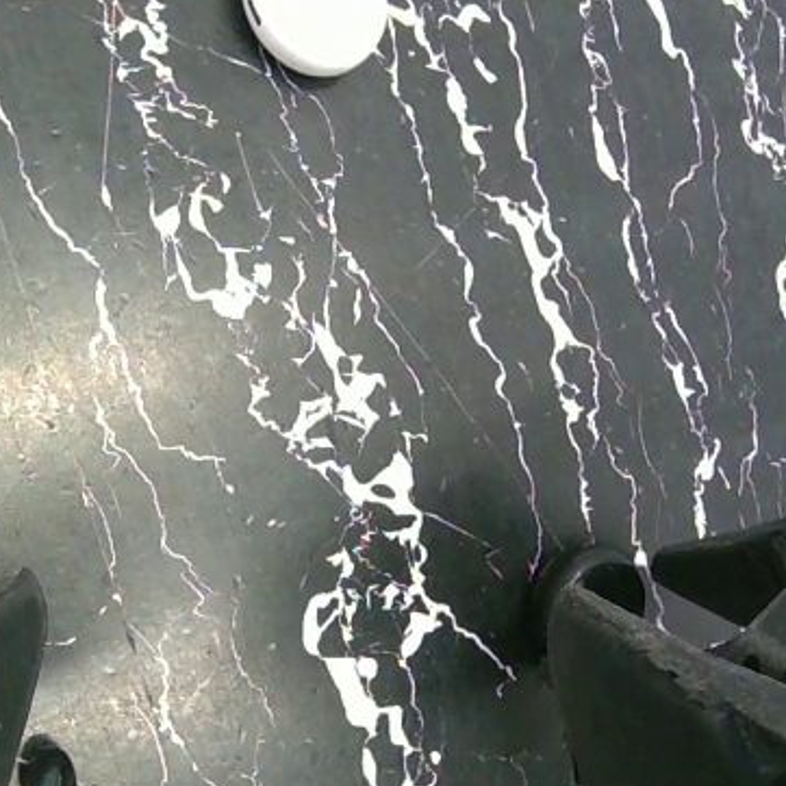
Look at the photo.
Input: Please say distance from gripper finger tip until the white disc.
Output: 8.2 inches.
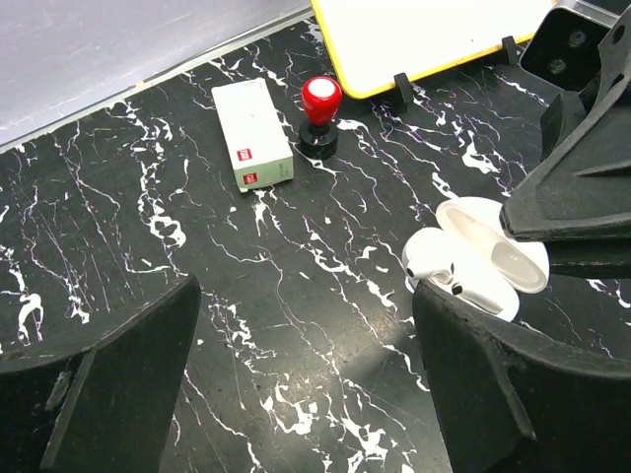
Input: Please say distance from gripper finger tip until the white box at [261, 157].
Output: 8.8 inches.
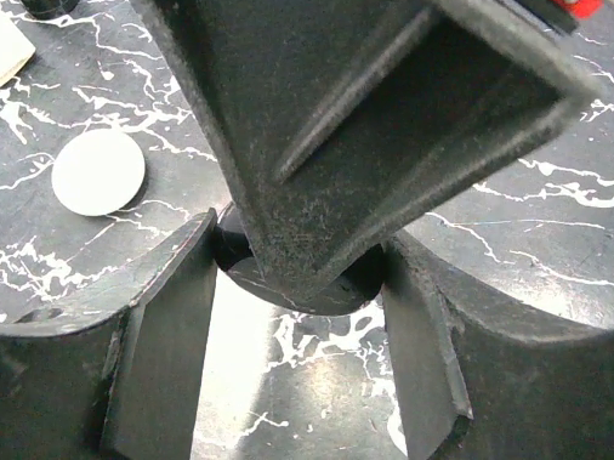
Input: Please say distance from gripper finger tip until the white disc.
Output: 6.1 inches.
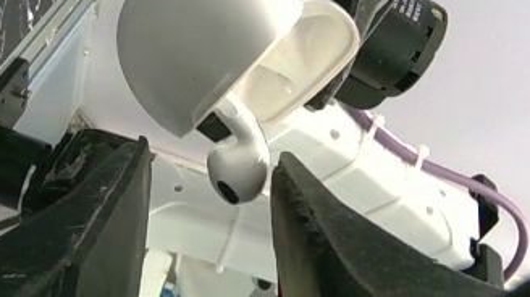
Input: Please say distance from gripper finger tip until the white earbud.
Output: 0.3 inches.
